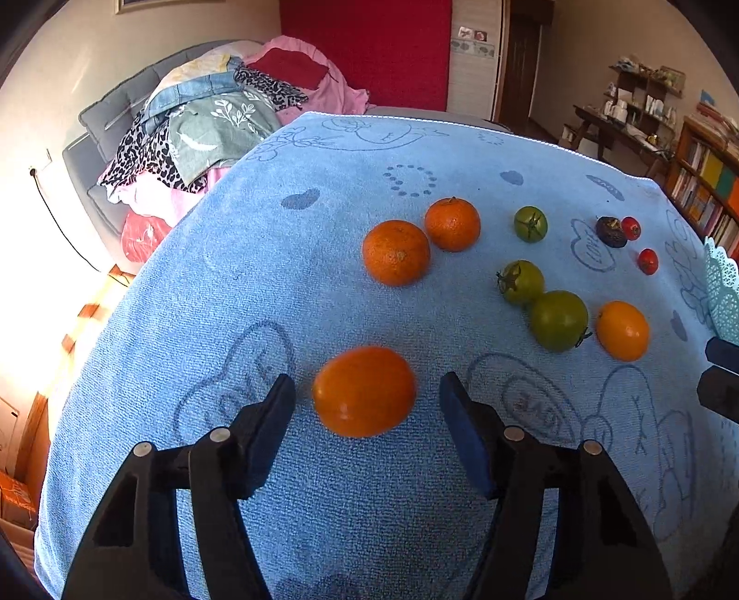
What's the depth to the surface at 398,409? 10.1 centimetres, roughly.
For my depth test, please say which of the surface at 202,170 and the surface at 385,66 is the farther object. Looks like the surface at 385,66.
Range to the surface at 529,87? The depth is 338.3 centimetres.
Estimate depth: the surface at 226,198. The depth is 23.5 centimetres.
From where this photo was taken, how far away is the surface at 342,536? Maybe 8.4 centimetres.
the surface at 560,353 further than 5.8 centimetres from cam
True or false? True
